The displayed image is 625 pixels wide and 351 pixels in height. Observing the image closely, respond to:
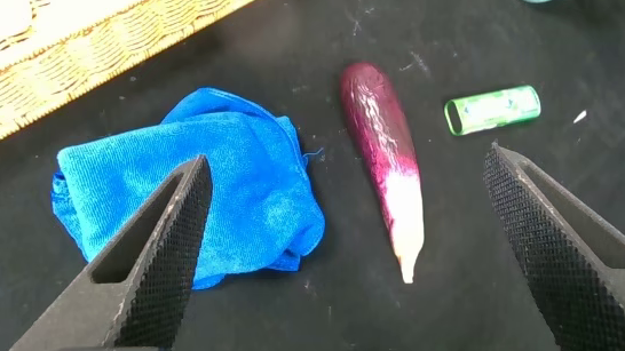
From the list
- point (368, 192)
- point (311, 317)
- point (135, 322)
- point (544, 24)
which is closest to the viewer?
point (135, 322)

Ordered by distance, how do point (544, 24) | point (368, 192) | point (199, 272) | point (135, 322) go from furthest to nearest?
point (544, 24) > point (368, 192) > point (199, 272) > point (135, 322)

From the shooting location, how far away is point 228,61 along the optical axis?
0.303 metres

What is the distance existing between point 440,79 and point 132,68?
26.0 cm

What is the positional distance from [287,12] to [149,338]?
0.997 feet

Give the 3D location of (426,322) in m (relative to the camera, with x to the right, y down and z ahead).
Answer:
(0.087, 0.113, 0.280)

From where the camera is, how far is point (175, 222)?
9.1 centimetres

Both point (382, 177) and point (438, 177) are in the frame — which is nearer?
point (382, 177)

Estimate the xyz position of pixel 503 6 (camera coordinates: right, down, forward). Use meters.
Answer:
(0.193, -0.171, 0.368)

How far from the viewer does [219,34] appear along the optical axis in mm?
307

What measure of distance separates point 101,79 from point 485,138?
31.9 cm

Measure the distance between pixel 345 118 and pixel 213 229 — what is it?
14.5 centimetres

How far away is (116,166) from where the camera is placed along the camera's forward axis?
0.685 feet

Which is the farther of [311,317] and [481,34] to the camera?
[481,34]

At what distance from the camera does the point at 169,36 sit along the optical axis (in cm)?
28.8

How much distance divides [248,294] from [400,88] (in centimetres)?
21.1

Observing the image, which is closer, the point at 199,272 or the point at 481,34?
the point at 199,272

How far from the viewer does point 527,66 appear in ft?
1.162

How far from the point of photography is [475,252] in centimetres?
30.0

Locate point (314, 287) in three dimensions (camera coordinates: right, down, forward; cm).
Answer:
(0.2, 8.2, 27.2)

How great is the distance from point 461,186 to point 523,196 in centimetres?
22.6

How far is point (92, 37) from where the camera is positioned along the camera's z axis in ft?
0.777

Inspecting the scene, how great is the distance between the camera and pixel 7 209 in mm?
250
